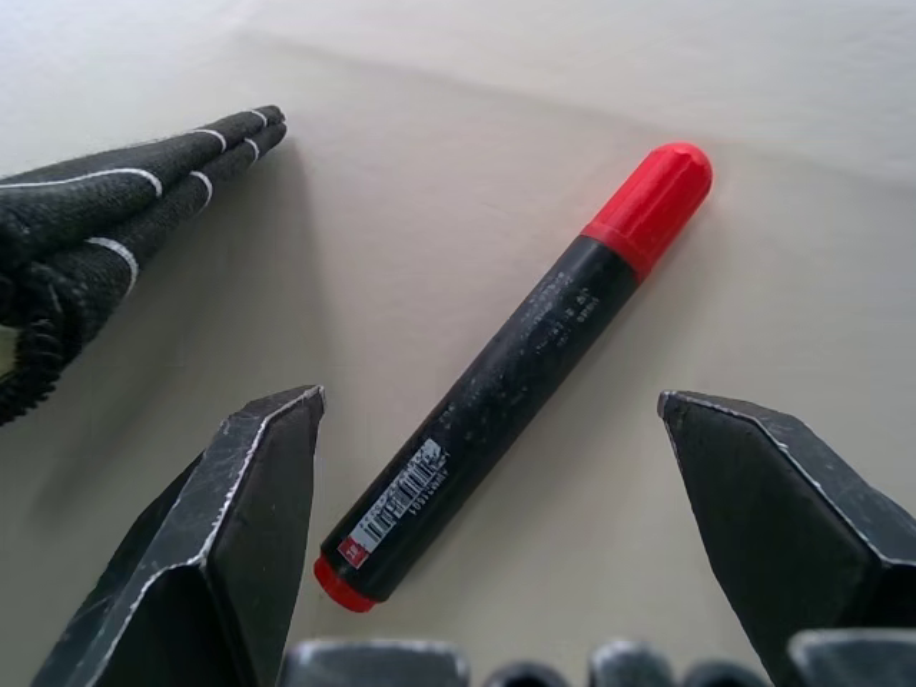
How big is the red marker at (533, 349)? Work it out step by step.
Actual span ≈ 12.4 cm
Edge pixels: (332, 599), (696, 148)
Apparent span = √((696 - 332)² + (599 - 148)²) = 580 px
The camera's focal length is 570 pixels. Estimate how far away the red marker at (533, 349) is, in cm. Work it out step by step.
Distance from the camera = focal length × actual span / apparent span = 570 × 12.4 / 580 = 12.2 cm
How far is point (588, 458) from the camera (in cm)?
12.3
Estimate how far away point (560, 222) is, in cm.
13.3
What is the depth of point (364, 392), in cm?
13.3
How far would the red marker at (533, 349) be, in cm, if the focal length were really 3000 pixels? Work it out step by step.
Distance from the camera = focal length × actual span / apparent span = 3000 × 12.4 / 580 = 64.1 cm
